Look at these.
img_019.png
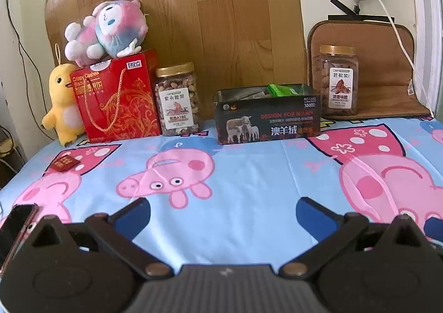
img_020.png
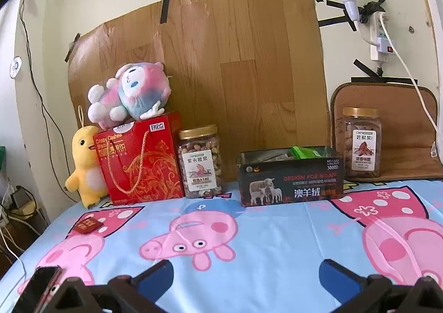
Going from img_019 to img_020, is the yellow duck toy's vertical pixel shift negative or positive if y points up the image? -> Negative
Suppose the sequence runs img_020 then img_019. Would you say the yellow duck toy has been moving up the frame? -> Yes
